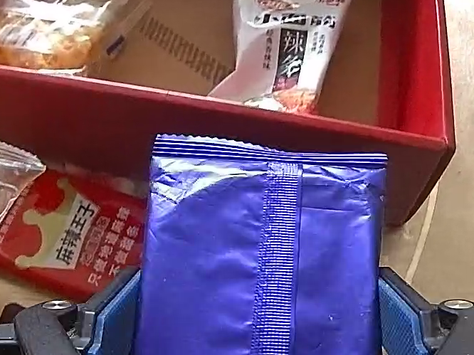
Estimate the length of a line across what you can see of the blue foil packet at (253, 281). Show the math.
Physical span ≈ 5.7 cm
Opposite edges: (141, 279), (376, 285)
Apparent span = √((376 - 141)² + (285 - 279)²) = 235 px
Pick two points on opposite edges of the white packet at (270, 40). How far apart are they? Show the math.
Physical span ≈ 5.2 cm
Opposite edges: (236, 33), (332, 53)
Apparent span = √((332 - 236)² + (53 - 33)²) = 98 px
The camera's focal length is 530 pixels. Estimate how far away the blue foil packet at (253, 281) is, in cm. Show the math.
Depth = focal length · physical span / apparent span = 530 · 5.7 / 235 = 12.9 cm
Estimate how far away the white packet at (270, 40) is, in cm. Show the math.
Depth = focal length · physical span / apparent span = 530 · 5.2 / 98 = 28.1 cm
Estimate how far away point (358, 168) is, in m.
0.145
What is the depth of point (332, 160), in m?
0.147
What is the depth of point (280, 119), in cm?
19.5
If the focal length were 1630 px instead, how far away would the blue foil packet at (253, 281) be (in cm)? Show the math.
Depth = focal length · physical span / apparent span = 1630 · 5.7 / 235 = 39.5 cm
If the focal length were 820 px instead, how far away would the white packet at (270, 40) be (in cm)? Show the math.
Depth = focal length · physical span / apparent span = 820 · 5.2 / 98 = 43.5 cm
